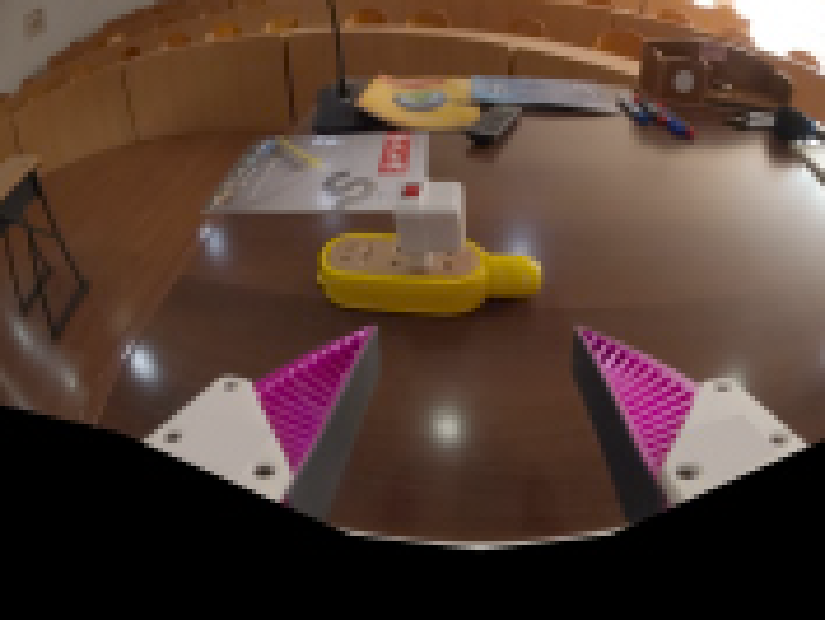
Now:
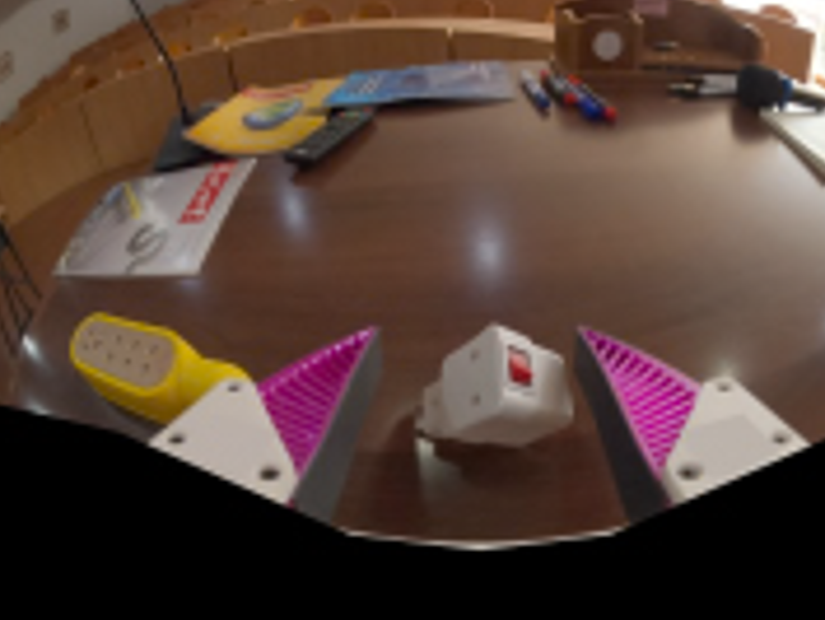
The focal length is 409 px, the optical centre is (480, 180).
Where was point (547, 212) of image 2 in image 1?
[670, 188]
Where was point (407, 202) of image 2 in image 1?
[578, 174]
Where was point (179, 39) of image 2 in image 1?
[226, 22]
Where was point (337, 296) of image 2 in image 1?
[558, 225]
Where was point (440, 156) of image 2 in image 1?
[585, 147]
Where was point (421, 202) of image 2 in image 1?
[588, 175]
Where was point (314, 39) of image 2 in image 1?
[377, 39]
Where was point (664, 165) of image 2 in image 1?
[731, 170]
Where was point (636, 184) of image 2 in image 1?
[717, 178]
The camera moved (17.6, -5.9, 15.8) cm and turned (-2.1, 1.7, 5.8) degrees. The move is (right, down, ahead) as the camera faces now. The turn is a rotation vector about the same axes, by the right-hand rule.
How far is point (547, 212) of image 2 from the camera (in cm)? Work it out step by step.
Same point in image 1: (670, 188)
Lens distortion: too large to triangulate
Depth by eye ~ 34.8 cm
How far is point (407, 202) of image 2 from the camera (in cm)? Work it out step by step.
Same point in image 1: (578, 174)
Lens distortion: small
Without the rotation = (578, 174) rotated by (2.1, -1.7, -5.8) degrees = (564, 150)
Parallax in x = 564 - 407 = 157 px
Pixels from centre = 564 - 480 = 84 px
Depth = (focal length * move right - pixels from centre * move ahead) / parallax = (409 * 17.6 - 84 * 15.8) / 157 = (7198.4 - 1327.2) / 157 = 5871.2 / 157 = 37.4 cm
